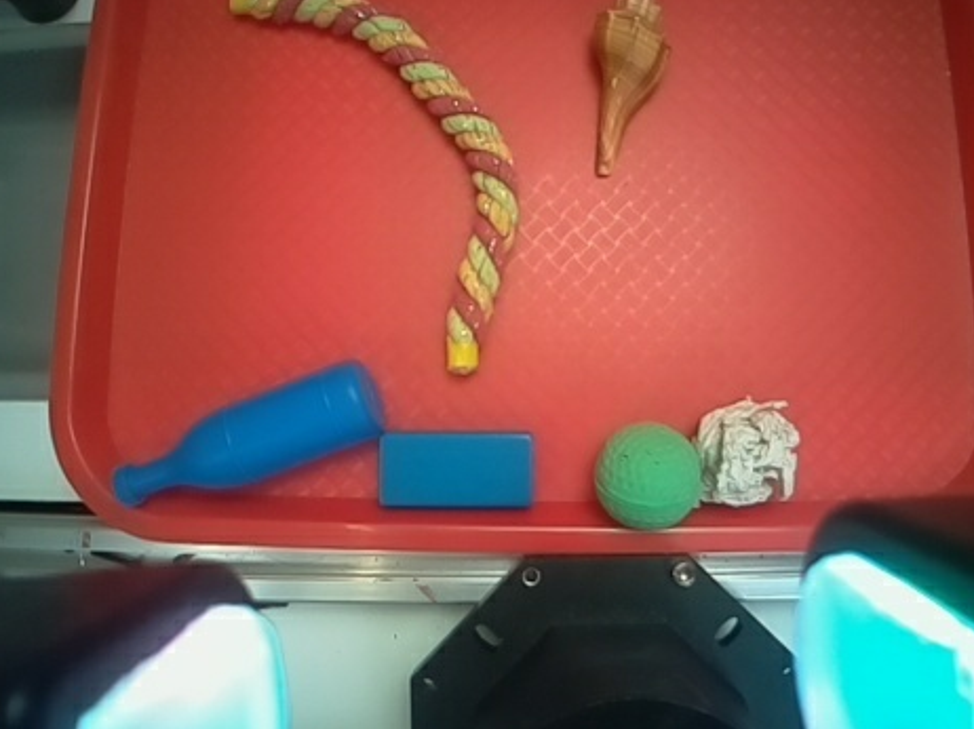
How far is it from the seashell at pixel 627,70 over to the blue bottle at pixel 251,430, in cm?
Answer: 21.6 cm.
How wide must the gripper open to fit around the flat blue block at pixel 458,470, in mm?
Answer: 30 mm.
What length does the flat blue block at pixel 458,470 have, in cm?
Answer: 6.2 cm.
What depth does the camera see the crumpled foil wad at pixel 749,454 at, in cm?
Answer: 28.1 cm.
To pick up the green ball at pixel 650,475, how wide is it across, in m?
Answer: 0.042 m.
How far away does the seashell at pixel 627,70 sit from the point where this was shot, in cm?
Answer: 30.4 cm.
